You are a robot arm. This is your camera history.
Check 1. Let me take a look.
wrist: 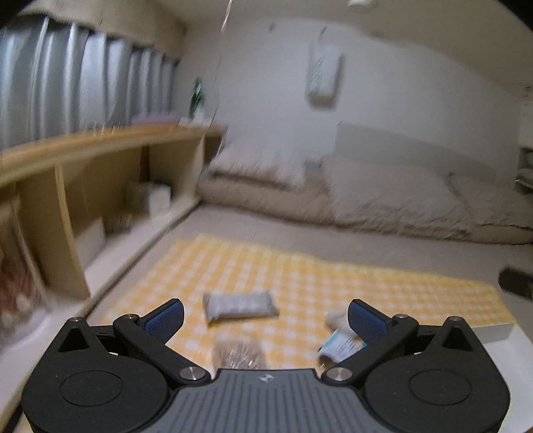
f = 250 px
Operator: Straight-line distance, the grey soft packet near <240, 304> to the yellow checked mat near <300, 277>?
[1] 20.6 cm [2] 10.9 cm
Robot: [1]
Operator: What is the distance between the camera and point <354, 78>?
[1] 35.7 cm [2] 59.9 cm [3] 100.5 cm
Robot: [3]
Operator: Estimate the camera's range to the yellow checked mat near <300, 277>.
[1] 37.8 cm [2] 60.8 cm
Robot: [2]
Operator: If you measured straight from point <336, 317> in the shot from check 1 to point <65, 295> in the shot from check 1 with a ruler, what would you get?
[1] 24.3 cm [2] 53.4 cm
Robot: [2]
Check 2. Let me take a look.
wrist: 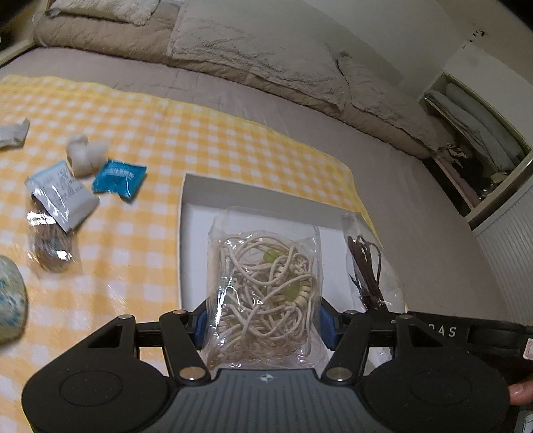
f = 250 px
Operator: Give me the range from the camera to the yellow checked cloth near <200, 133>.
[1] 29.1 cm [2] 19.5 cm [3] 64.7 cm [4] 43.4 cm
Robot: [4]
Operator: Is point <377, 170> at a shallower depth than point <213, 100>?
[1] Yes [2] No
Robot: [2]
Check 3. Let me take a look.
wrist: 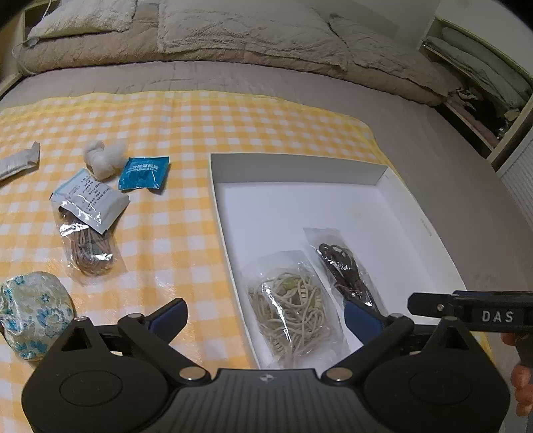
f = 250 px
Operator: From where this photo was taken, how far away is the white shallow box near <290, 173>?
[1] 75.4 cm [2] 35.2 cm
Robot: [2]
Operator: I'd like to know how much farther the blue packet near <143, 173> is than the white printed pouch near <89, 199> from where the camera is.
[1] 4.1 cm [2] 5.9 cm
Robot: [2]
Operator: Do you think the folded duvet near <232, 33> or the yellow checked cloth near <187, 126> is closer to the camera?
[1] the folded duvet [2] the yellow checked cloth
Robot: [2]
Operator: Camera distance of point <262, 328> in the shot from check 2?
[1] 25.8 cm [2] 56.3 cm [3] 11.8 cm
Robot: [3]
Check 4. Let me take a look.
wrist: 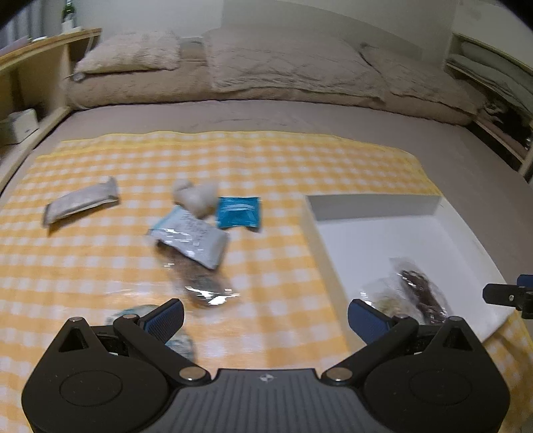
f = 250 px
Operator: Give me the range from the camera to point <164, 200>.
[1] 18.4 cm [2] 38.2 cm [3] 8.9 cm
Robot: [2]
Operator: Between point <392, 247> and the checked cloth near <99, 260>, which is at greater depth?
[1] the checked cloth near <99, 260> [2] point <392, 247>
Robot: [2]
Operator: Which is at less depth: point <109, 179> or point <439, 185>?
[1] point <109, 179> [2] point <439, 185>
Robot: [1]
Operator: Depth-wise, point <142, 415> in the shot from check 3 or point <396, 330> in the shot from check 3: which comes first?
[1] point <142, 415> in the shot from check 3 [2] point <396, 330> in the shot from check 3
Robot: [1]
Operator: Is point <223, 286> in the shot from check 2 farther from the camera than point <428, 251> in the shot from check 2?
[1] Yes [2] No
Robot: [2]
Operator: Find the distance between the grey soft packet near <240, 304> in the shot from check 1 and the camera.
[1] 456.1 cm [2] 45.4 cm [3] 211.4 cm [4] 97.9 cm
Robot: [2]
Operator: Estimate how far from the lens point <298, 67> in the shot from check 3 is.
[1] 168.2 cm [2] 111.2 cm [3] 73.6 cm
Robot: [3]
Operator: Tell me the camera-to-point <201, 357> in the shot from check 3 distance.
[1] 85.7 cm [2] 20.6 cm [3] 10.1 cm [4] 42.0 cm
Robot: [2]
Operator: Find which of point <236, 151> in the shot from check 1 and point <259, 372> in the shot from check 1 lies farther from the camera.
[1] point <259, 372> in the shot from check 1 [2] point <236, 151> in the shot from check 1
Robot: [2]
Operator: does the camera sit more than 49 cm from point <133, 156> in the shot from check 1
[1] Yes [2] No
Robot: [1]
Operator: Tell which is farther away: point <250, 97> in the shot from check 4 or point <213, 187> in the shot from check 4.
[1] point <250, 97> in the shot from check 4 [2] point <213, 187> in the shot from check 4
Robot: [1]
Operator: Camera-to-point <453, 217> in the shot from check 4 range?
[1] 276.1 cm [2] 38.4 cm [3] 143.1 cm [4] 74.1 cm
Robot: [2]
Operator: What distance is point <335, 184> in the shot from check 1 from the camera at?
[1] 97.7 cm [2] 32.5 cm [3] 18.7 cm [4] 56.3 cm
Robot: [1]
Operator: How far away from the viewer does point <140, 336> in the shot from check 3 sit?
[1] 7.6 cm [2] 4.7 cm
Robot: [1]
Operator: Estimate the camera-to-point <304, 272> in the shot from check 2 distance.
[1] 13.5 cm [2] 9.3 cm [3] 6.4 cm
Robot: [1]
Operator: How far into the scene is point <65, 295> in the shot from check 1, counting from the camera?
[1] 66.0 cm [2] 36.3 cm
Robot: [2]
